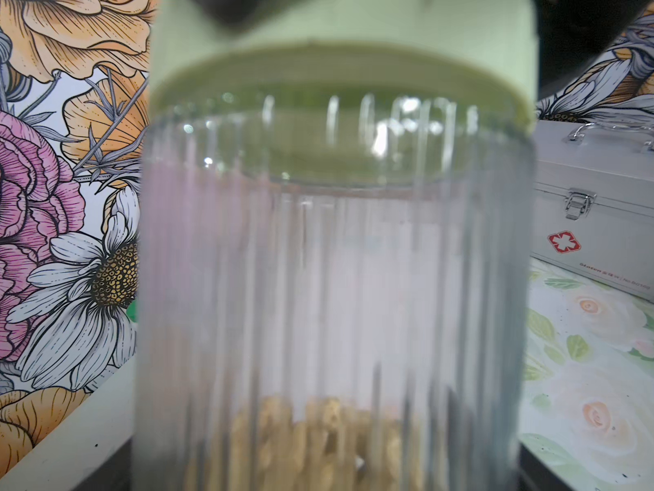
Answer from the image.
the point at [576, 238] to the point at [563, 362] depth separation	6.0 centimetres
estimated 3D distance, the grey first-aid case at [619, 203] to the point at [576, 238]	6.9 centimetres
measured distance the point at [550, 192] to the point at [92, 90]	67.8 centimetres
